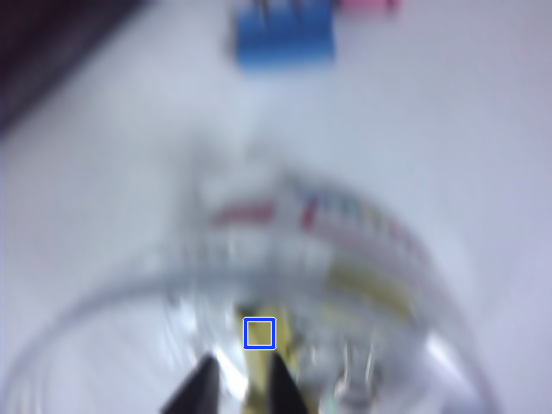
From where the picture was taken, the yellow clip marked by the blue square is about 130 mm away.
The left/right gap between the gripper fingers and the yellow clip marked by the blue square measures 1 mm right.
